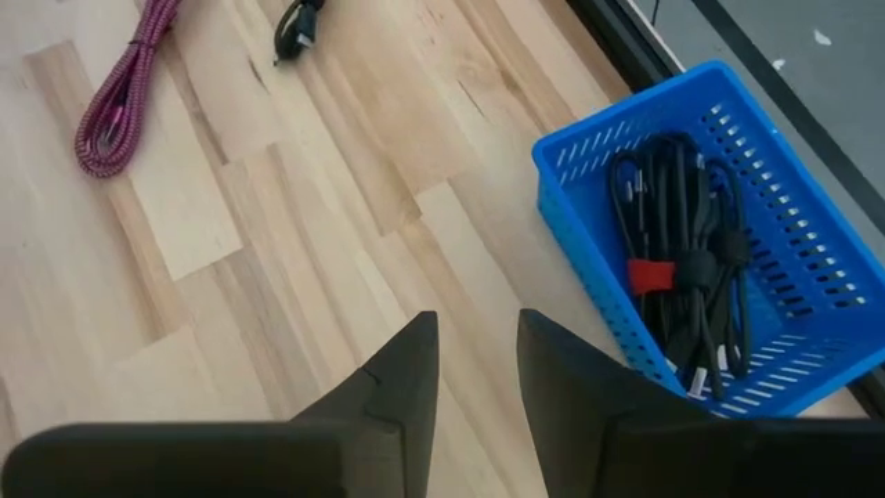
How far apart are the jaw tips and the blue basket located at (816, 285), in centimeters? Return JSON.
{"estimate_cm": 20.9}
